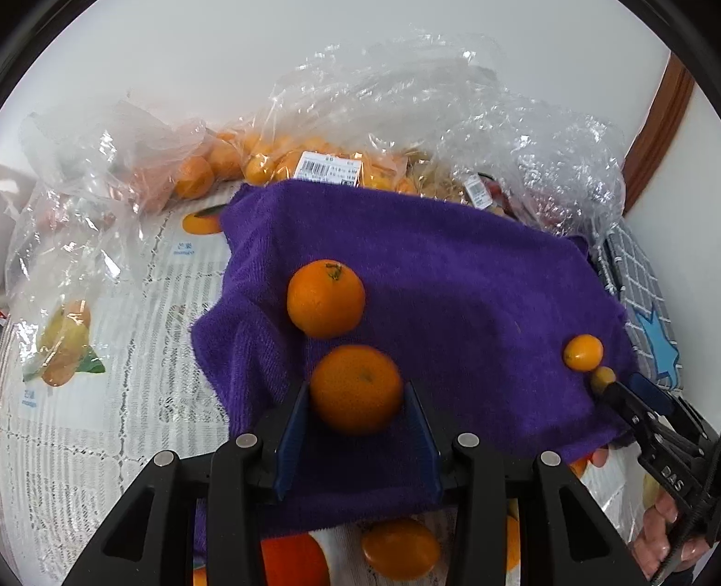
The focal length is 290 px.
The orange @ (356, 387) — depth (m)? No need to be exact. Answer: Around 0.10 m
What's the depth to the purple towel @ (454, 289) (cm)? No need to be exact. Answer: Around 21 cm
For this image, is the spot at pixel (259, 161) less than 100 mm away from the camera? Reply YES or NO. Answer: NO
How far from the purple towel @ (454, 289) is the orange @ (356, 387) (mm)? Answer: Around 135 mm
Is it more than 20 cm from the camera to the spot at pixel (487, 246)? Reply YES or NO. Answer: YES
